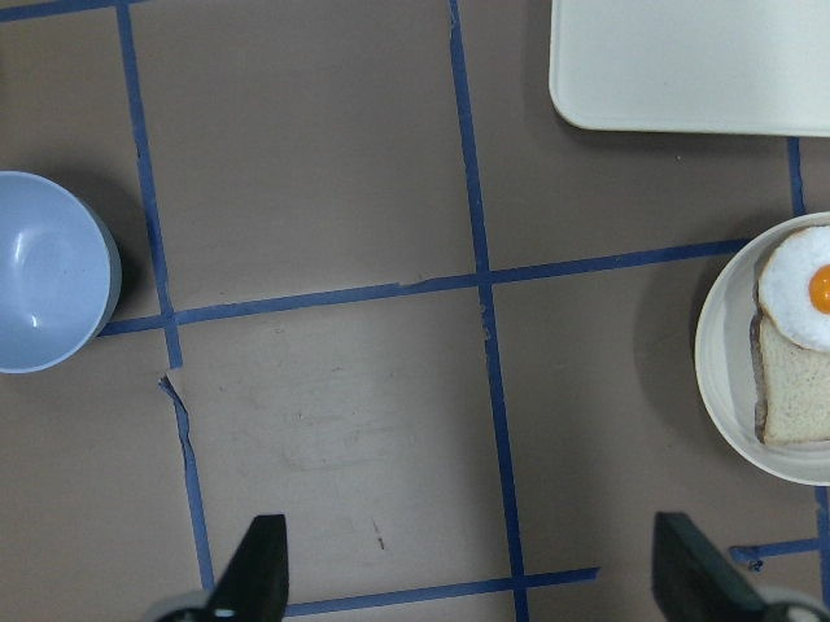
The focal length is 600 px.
From the camera's view, which way would the bread at (x=791, y=372) have to be slid to move it away from the gripper, left or right? -> right
If the gripper moved a little to the left in this view, would it get closer to the bread at (x=791, y=372)? -> no
